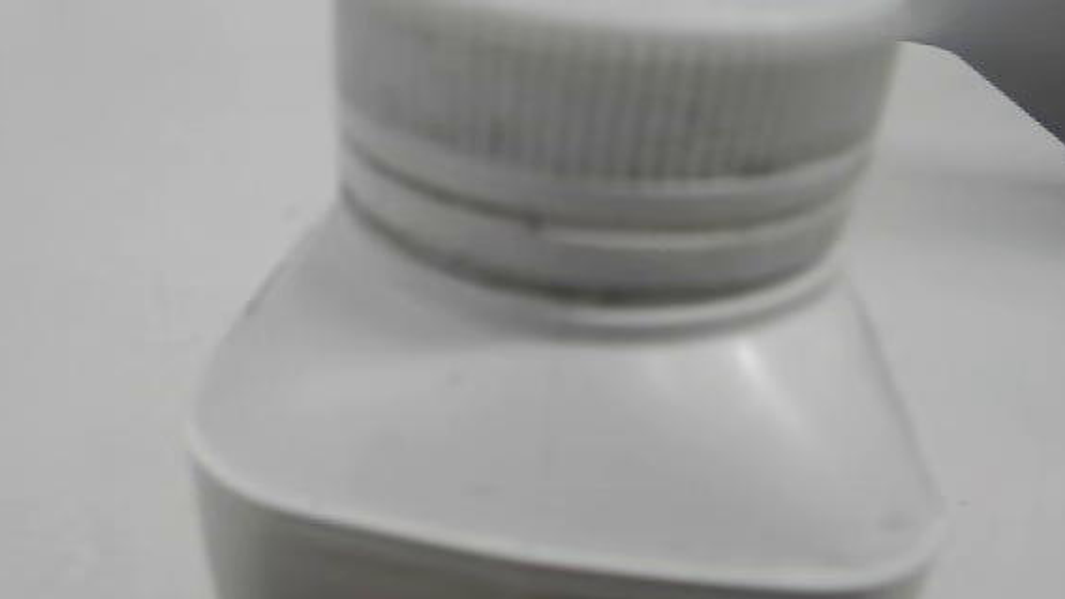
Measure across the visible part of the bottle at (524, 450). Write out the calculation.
True span ≈ 17.0 cm
Edges: (194, 450), (917, 450)
Apparent span = 917 - 194 = 723 px
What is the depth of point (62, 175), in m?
0.319
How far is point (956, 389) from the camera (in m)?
0.243
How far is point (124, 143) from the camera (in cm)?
34.5
